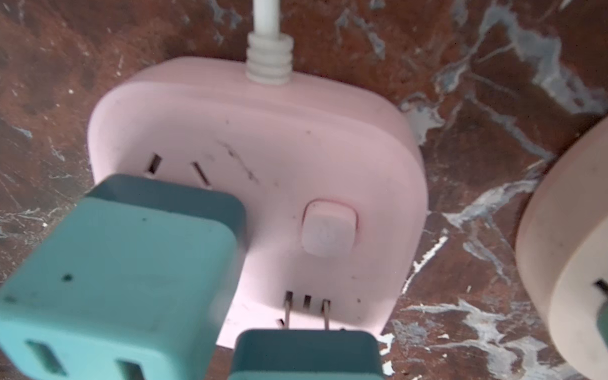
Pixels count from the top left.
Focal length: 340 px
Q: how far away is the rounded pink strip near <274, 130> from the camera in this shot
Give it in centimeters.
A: 8.4 centimeters
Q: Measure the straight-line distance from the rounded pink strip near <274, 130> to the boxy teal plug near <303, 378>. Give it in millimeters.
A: 58 millimeters
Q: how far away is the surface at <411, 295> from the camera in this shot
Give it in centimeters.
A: 14.4 centimeters
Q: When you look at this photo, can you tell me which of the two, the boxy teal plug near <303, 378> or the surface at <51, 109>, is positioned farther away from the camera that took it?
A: The surface at <51, 109>
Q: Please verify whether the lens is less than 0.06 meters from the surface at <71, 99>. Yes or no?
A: No
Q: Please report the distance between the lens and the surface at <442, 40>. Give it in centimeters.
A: 9.7 centimeters
